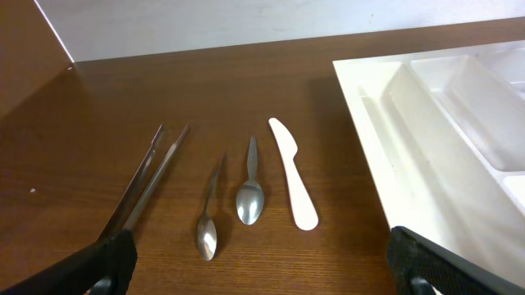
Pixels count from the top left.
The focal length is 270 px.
With the gripper as reference, the white plastic knife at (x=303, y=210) sits to the right.
Looking down the gripper's axis, the fingertips are behind the white plastic knife by 5 inches.
Measured at the fingertips, my distance to the spoon at (x=250, y=195) is 7 inches.
